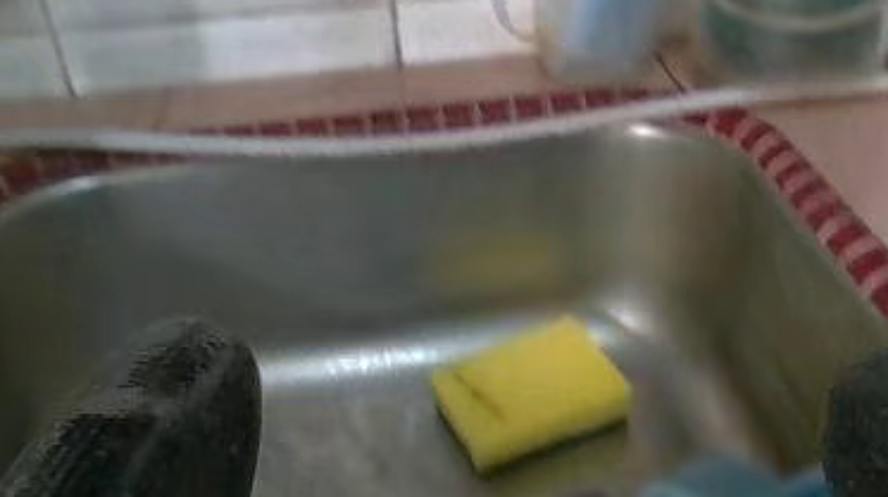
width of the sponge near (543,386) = 10 cm
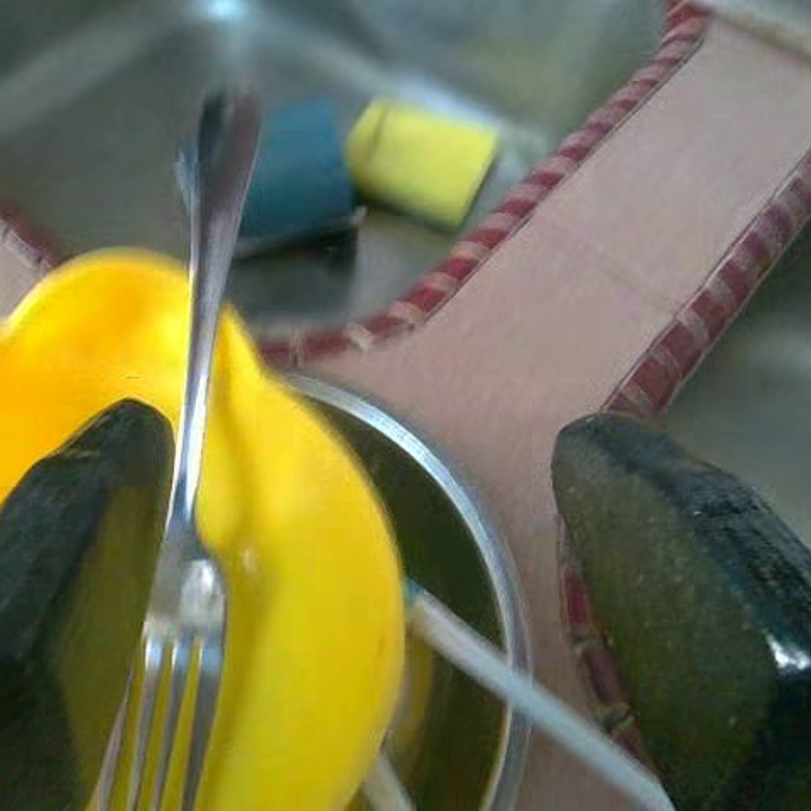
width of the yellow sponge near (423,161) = 10 cm
